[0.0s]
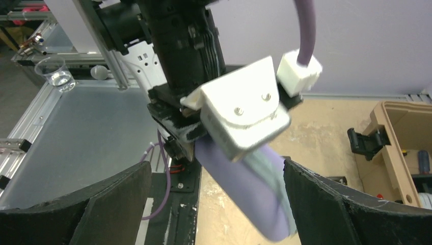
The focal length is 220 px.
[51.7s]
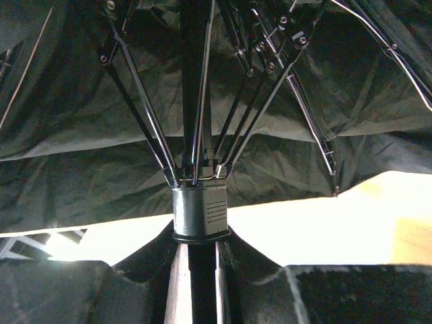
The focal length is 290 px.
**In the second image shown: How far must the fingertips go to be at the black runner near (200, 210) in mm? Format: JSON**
{"answer_mm": 48}

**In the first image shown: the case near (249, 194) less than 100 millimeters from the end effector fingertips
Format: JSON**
{"answer": true}

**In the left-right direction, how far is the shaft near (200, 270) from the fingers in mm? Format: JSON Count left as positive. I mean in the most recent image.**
{"left_mm": -2}

